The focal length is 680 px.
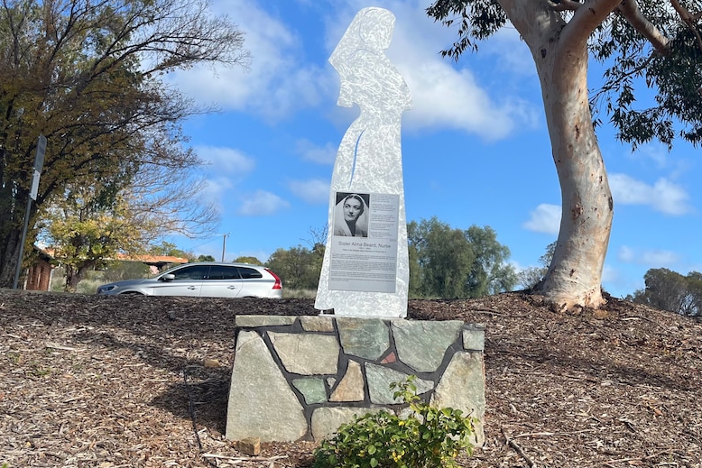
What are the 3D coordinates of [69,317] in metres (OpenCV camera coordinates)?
(-3.40, 1.02, 8.22)

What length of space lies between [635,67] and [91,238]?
852 inches

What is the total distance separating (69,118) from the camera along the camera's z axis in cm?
1634

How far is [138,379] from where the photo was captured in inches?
244

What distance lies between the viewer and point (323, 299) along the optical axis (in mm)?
5662

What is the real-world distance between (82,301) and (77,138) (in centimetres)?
892

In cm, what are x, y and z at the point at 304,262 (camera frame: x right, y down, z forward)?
(-202, 126, 2953)

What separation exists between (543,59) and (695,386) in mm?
5048

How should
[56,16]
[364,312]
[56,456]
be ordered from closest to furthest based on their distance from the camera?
1. [56,456]
2. [364,312]
3. [56,16]

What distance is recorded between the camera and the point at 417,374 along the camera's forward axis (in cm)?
536

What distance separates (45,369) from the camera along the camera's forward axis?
6.26 metres

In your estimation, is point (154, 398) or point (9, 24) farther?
point (9, 24)

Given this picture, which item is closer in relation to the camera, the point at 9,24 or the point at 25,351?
the point at 25,351

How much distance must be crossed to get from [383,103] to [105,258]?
25.1 meters

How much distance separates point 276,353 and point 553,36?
684 centimetres

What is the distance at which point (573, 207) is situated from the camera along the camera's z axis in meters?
9.58

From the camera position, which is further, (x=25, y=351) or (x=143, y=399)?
(x=25, y=351)

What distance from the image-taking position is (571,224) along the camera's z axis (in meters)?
9.59

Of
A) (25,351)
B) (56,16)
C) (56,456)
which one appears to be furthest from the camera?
(56,16)

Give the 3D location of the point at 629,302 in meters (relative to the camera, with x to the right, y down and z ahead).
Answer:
(4.07, 1.00, 9.93)

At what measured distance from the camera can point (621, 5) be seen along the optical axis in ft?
34.0

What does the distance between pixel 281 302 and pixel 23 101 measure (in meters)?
10.3

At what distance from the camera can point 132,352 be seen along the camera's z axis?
6.96m
